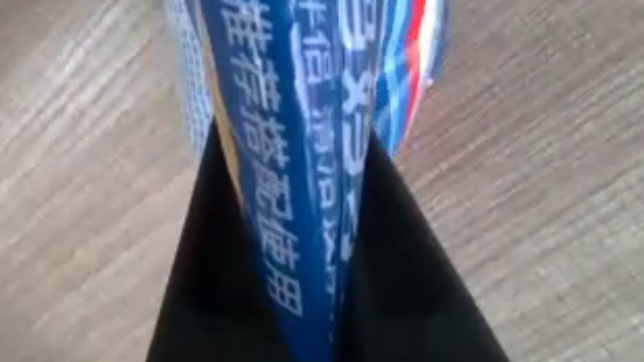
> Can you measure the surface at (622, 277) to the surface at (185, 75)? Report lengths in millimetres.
121 mm
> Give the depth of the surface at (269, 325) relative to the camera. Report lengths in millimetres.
84 mm
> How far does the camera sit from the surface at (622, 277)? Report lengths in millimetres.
182 mm
